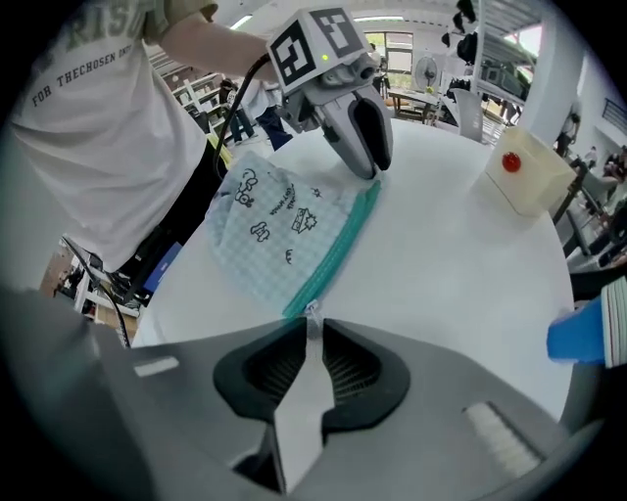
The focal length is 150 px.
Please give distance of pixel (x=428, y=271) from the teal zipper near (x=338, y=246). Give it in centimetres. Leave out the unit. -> 8.3
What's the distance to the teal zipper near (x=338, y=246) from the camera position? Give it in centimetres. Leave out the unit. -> 12.1
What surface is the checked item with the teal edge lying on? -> A white table
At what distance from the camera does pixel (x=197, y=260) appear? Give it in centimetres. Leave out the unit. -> 16.7
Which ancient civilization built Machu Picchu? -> The Inca civilization built Machu Picchu.
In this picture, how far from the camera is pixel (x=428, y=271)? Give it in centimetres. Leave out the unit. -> 11.0
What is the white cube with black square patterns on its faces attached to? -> A handheld gripper
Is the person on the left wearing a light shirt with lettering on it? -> Yes, the person's light shirt has lettering on it.
